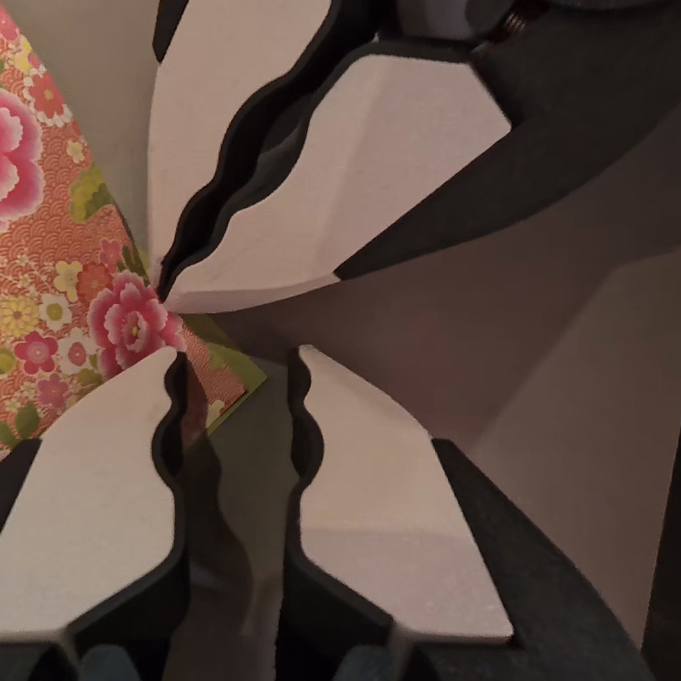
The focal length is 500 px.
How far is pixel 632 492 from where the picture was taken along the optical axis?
180 mm

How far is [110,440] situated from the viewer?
0.084 m

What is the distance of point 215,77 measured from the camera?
10.4 cm

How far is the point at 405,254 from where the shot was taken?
102mm

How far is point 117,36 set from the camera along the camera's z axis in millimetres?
153

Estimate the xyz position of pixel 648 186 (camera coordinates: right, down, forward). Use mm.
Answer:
(101, -50, 205)

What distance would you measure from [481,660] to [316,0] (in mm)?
105

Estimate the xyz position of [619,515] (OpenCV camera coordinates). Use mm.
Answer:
(86, 59, 176)

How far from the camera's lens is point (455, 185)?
95mm

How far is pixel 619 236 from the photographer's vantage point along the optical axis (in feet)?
0.648

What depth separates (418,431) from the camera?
0.324 feet

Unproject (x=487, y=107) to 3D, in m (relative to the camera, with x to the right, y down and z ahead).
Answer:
(0.021, -0.036, 0.090)

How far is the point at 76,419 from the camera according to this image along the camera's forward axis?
0.290ft
